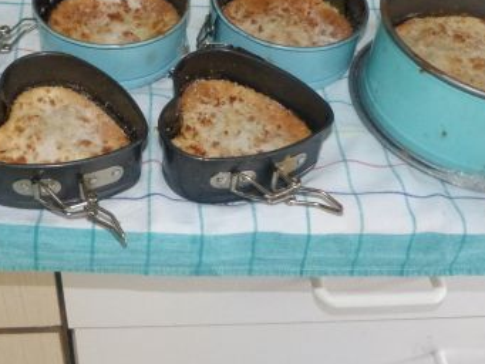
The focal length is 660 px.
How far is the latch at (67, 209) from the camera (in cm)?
40.8
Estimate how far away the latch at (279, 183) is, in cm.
42.4
